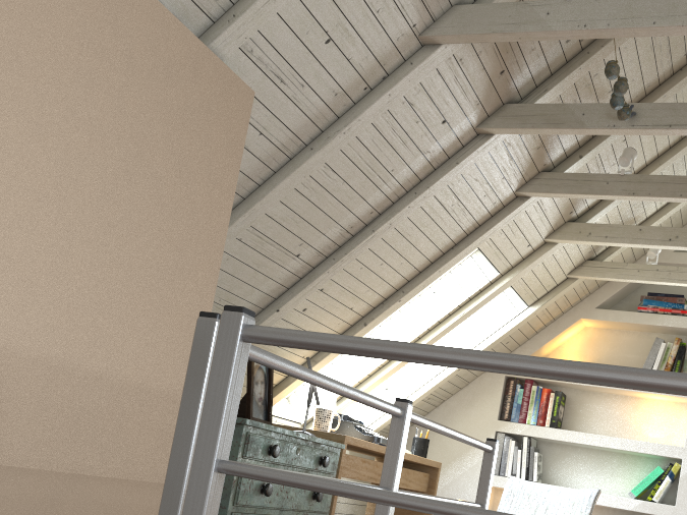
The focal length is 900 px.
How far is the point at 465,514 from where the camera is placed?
0.94 m

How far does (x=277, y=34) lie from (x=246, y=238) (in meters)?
0.78

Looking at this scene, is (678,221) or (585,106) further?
(678,221)

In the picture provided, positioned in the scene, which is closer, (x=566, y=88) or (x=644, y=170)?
(x=566, y=88)

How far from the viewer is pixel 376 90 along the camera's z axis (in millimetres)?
2680

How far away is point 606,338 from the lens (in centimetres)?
525

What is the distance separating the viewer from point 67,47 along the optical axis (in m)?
1.74

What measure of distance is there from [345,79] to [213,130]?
553 mm

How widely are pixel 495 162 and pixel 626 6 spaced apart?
1.06 m

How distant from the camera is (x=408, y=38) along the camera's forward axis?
260 cm

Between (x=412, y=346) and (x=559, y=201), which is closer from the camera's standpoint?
(x=412, y=346)

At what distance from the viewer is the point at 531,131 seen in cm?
308

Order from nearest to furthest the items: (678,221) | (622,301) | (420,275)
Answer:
(420,275)
(678,221)
(622,301)

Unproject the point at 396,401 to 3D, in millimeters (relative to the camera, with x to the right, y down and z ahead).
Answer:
(113, 305, 1886)

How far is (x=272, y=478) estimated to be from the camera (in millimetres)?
1042

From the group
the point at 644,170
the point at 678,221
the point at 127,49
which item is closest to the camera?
the point at 127,49

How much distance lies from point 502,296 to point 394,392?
2.59ft

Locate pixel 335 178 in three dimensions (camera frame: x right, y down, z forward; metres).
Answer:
(-0.03, -0.25, 2.93)

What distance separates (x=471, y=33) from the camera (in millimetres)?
2549

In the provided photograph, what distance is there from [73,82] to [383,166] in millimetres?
1425

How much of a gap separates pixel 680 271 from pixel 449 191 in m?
1.72

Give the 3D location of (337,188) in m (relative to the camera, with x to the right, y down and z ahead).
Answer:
(-0.02, -0.22, 2.98)

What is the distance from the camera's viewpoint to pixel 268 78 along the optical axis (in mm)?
2427
